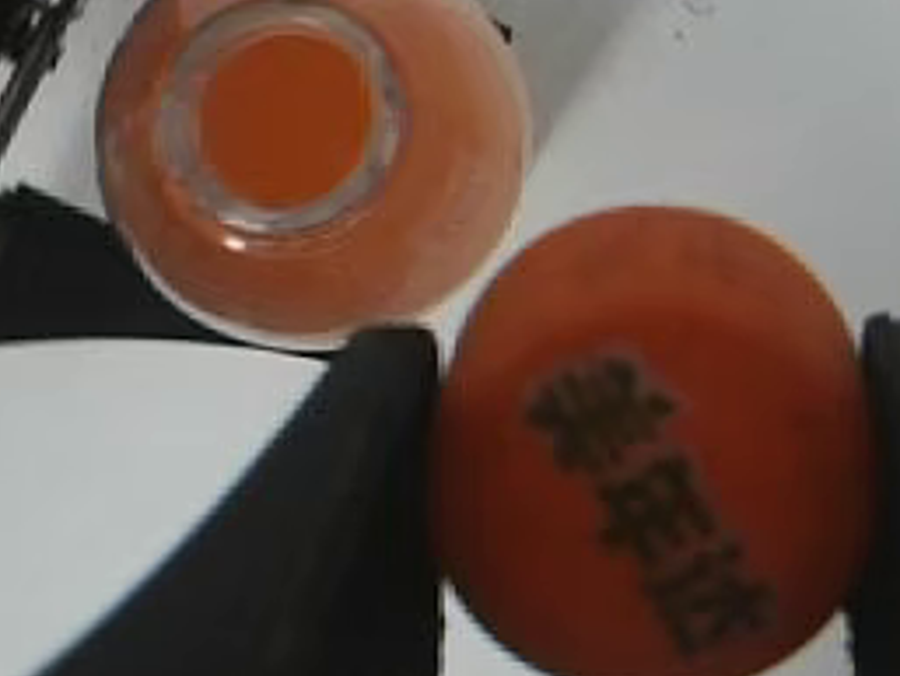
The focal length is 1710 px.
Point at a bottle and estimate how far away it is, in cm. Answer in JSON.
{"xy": [309, 110], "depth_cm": 20.2}
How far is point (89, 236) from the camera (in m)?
0.308
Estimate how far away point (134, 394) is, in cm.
42.0
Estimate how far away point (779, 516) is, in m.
0.112
